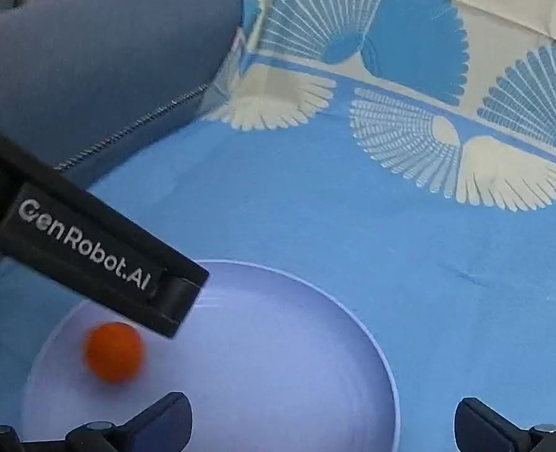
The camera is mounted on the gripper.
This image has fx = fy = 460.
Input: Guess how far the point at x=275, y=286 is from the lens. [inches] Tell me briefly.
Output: Somewhere near 11.6 in.
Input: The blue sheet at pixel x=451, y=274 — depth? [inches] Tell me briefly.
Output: 13.7 in or so.
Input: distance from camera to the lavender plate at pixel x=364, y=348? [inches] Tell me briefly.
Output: The camera is 10.1 in from the lavender plate at pixel x=364, y=348.
